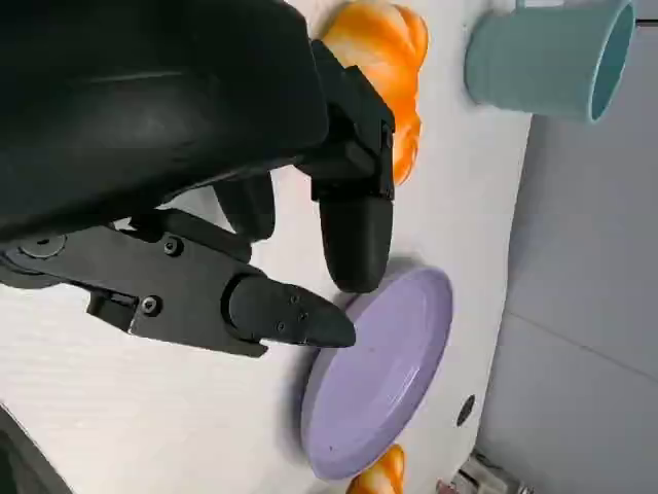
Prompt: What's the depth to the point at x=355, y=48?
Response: 18.7 centimeters

